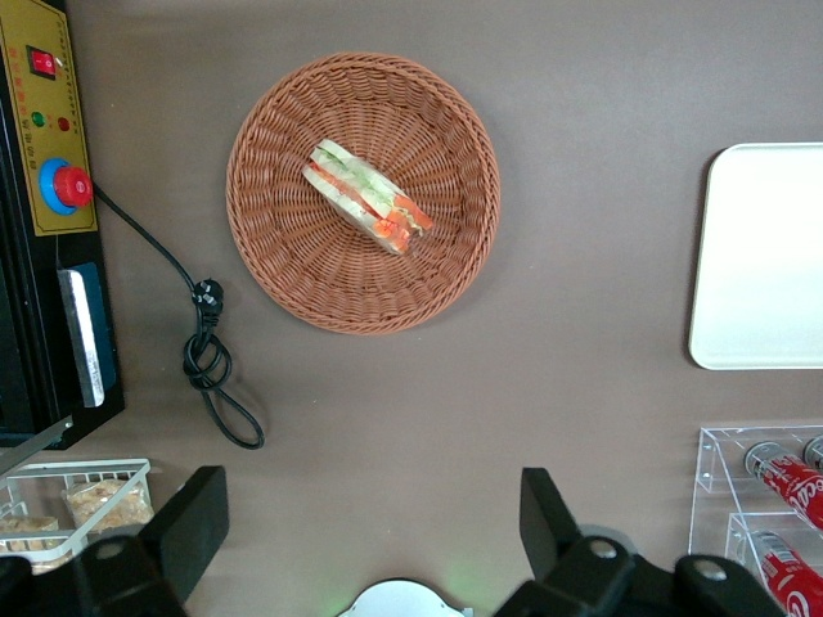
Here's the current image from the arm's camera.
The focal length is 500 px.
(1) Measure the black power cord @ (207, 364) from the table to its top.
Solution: around 3.2 cm
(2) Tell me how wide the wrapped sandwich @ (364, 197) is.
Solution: around 5.4 cm
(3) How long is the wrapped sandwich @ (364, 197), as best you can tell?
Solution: around 13.9 cm
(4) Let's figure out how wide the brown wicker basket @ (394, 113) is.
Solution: around 29.0 cm
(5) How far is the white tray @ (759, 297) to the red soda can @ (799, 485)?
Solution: around 21.7 cm
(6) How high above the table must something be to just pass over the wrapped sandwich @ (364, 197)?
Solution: around 11.2 cm
